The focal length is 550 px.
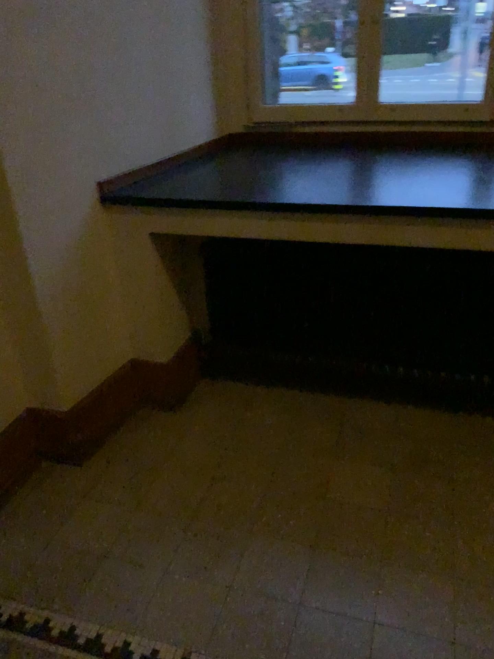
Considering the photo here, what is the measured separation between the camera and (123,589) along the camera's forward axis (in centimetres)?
157

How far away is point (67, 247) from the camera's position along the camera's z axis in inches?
73.7

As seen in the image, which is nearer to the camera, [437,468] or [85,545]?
[85,545]

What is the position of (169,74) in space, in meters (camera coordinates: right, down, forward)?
(-0.31, -1.01, 2.24)

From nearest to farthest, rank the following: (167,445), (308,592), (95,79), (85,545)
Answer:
(308,592) → (85,545) → (95,79) → (167,445)

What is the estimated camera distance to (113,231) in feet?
6.68

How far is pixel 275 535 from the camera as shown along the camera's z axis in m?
1.71

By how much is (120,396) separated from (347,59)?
1768 mm

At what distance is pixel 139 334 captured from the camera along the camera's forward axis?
223 centimetres

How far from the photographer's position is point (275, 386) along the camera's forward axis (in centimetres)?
244

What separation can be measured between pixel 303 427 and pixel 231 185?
1171 mm

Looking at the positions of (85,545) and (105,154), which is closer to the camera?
(85,545)

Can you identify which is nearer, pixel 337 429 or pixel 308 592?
pixel 308 592

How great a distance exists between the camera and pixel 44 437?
6.66 feet

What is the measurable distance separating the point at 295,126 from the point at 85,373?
1527 mm

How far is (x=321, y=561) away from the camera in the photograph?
162cm

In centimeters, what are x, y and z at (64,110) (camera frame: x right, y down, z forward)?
(-58, -67, 175)

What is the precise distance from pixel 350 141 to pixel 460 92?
0.51m

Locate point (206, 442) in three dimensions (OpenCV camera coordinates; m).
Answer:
(-0.15, 0.47, 2.13)

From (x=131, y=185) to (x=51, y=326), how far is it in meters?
0.61

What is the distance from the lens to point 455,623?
1.43 meters

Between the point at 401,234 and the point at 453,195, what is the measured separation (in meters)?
0.29

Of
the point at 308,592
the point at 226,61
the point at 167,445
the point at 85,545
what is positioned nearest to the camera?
the point at 308,592
